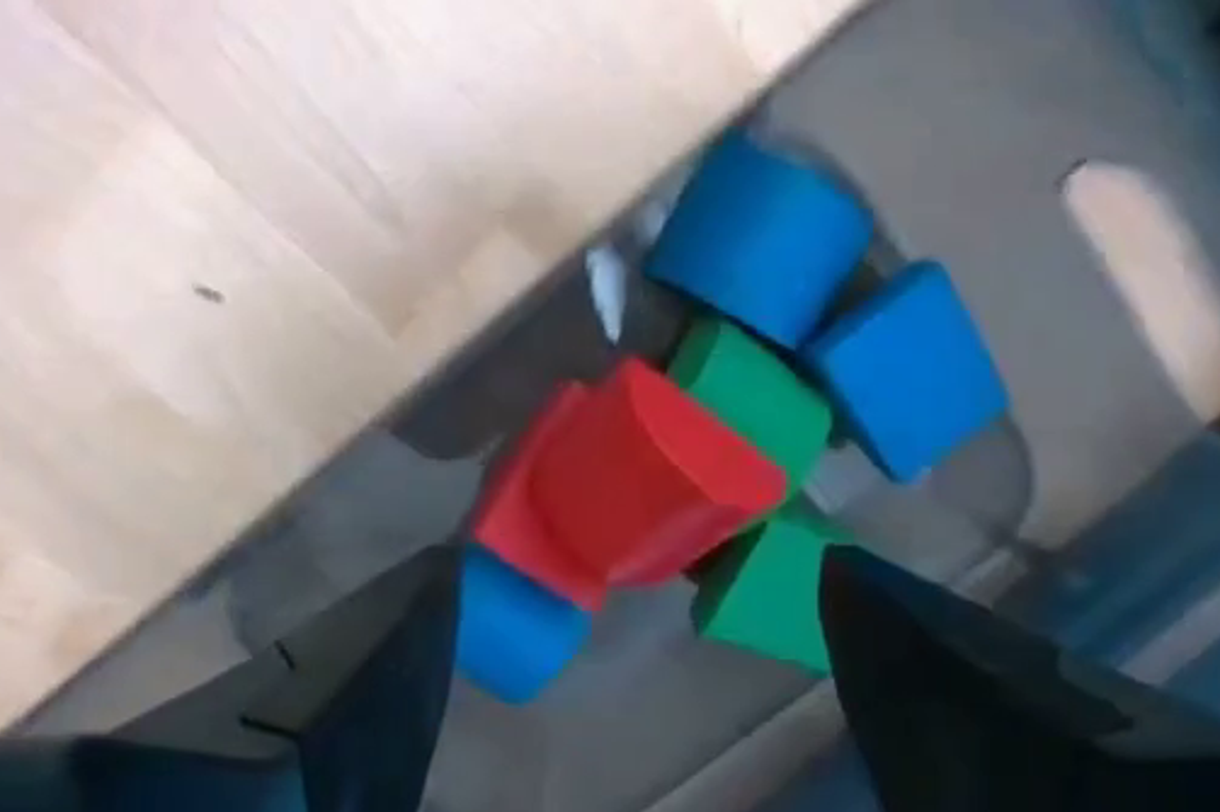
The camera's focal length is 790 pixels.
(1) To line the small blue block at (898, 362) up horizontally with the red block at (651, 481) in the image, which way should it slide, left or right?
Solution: Left.
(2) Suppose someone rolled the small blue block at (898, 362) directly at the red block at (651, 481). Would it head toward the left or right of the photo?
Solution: Left.
